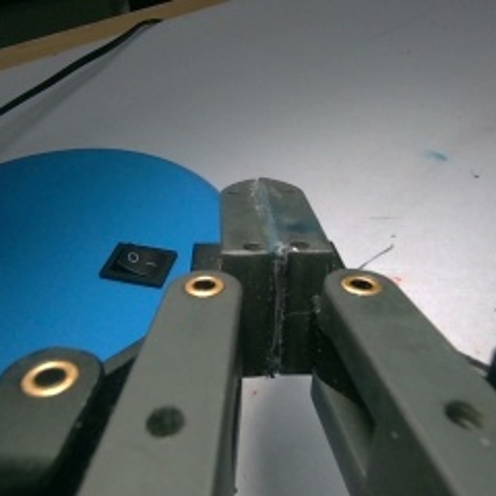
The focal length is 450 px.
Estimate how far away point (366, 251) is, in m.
0.183
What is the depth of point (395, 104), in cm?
27.3
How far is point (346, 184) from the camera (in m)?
0.215
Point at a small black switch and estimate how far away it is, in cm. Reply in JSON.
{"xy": [137, 263], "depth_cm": 14.3}
